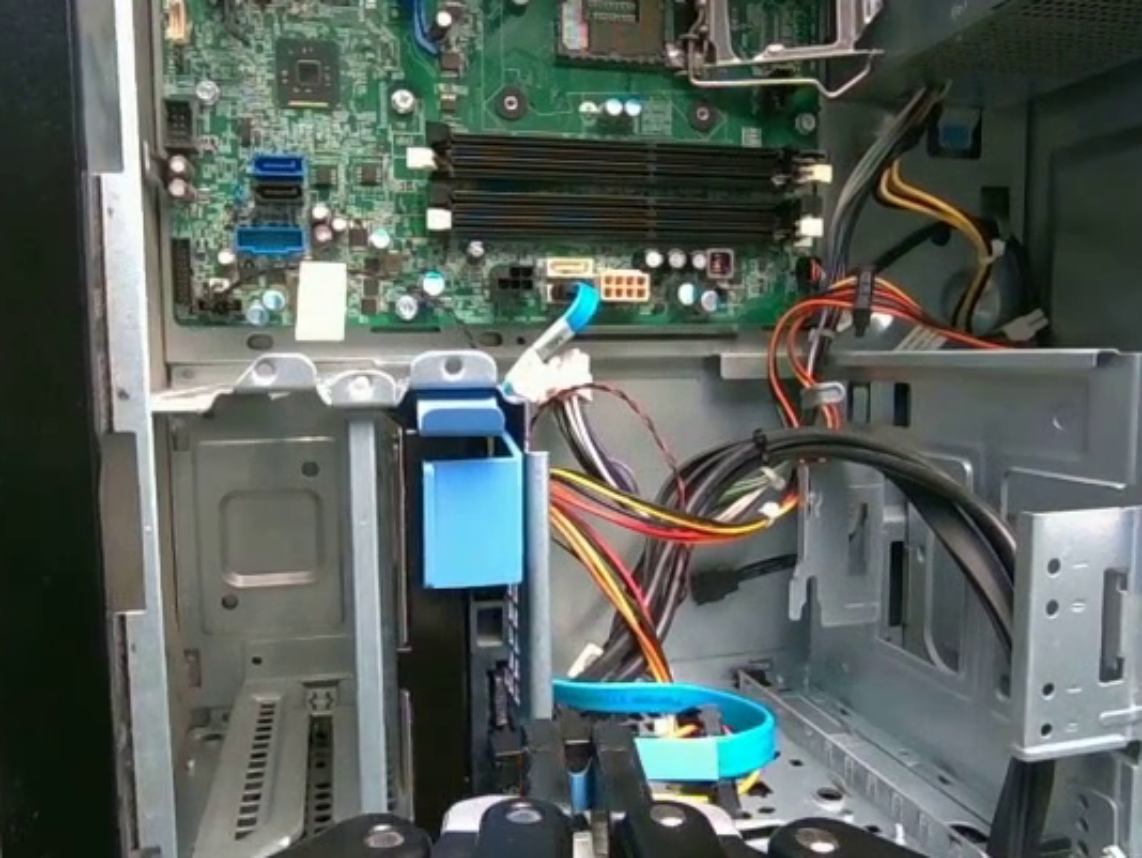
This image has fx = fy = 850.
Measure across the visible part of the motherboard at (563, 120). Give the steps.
Actual size ≈ 24.0 cm
Edges: (159, 120), (815, 120)
Apparent size = 815 − 159 = 656 px
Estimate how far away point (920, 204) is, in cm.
29.8
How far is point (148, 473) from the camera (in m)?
0.15
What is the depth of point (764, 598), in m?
0.36
